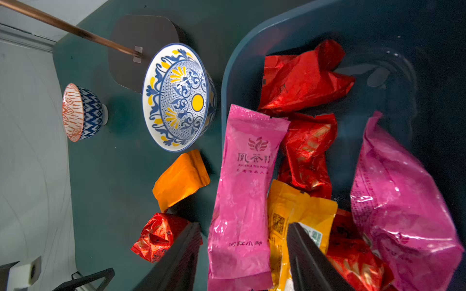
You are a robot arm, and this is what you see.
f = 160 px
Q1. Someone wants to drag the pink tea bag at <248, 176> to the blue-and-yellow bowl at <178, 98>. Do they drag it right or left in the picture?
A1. left

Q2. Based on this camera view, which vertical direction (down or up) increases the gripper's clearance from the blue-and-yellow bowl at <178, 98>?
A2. down

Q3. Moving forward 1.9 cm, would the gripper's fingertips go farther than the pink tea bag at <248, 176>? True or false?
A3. false

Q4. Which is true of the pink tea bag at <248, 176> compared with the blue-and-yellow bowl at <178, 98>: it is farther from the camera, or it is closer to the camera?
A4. closer

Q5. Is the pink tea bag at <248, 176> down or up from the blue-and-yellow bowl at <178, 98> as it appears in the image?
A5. down

